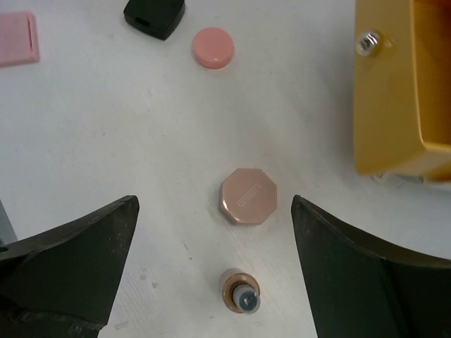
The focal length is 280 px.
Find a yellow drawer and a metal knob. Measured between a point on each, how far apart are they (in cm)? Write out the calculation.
Yellow drawer: at (403, 80), depth ≈ 20.9 cm
Metal knob: at (368, 41), depth ≈ 23.7 cm
Offset across the image ≈ 4.5 cm
Depth offset = 23.7 - 20.9 = 2.8 cm
Straight-line distance = √(offset across the image² + depth offset²) = √(4.5² + 2.8²) = 5.3 cm
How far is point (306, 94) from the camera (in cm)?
38.0
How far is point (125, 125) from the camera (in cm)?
34.7
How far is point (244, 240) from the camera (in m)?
0.33
